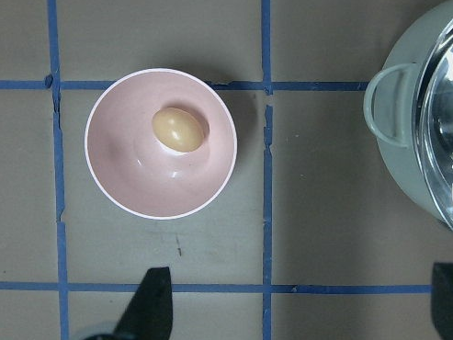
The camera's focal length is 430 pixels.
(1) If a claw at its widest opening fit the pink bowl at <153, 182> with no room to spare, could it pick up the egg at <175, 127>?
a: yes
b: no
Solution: a
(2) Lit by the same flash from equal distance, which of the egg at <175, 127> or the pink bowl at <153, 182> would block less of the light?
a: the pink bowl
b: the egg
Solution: b
